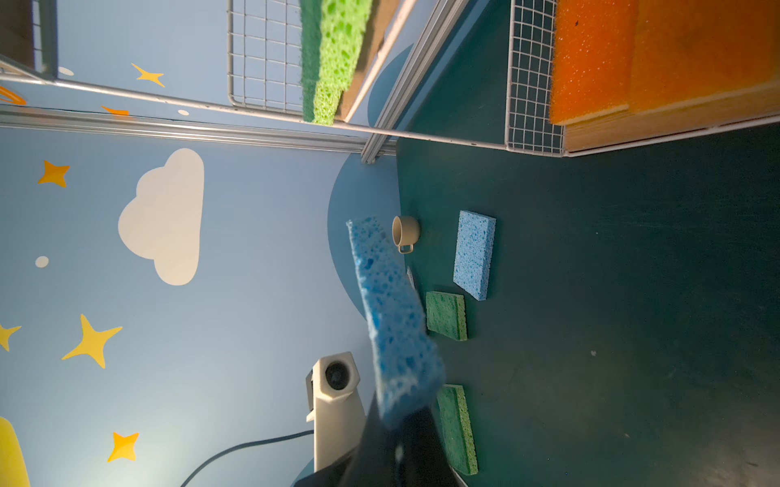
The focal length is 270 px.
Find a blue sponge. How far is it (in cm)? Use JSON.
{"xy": [475, 225], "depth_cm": 42.3}
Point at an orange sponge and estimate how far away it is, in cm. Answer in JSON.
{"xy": [594, 24], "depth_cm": 23.2}
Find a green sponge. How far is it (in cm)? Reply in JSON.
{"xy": [445, 307], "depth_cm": 49.8}
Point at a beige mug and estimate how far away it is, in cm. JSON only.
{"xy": [404, 224], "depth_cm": 63.2}
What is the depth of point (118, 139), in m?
0.650
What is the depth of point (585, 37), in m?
0.241
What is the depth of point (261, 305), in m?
0.684
